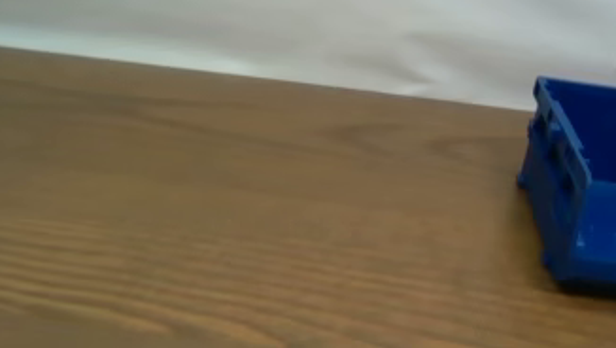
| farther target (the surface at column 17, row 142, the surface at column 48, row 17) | the surface at column 48, row 17 |
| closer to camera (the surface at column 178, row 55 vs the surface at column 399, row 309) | the surface at column 399, row 309 |
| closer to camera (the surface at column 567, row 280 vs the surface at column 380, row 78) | the surface at column 567, row 280 |
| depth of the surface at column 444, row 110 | 59.2 cm |
